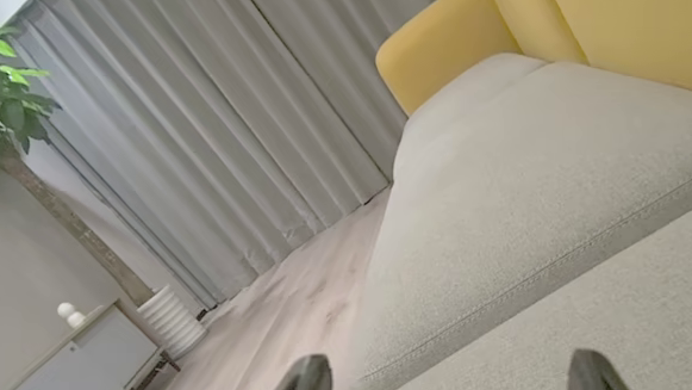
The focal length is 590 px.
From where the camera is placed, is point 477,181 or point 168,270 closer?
point 477,181

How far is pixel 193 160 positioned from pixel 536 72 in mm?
2896

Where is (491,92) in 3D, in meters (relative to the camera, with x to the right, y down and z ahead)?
(0.404, -0.282, 1.675)

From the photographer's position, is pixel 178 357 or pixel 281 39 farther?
pixel 281 39

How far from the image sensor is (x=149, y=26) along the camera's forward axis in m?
3.835

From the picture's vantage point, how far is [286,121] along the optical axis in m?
3.840

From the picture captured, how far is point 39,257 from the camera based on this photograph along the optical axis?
3.396 metres

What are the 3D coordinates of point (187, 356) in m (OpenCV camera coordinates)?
(-0.890, 0.902, 3.351)

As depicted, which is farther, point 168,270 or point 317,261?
point 168,270

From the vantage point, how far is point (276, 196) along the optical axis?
396.3cm

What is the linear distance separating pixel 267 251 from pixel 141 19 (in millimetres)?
1500

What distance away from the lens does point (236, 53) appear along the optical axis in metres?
3.790

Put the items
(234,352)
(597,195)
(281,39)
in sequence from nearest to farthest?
(597,195) → (234,352) → (281,39)

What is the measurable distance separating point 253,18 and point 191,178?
3.422 feet

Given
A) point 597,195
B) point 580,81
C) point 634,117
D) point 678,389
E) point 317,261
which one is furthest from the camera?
point 317,261

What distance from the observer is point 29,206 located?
3577 millimetres

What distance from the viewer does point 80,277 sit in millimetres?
3511

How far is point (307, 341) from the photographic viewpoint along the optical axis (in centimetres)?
206.9

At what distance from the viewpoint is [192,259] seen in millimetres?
4147

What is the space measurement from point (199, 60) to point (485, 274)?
11.392ft

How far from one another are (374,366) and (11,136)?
331.6 cm

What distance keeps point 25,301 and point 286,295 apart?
1.288 metres

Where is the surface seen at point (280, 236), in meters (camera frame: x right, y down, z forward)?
(-0.427, 0.284, 4.031)
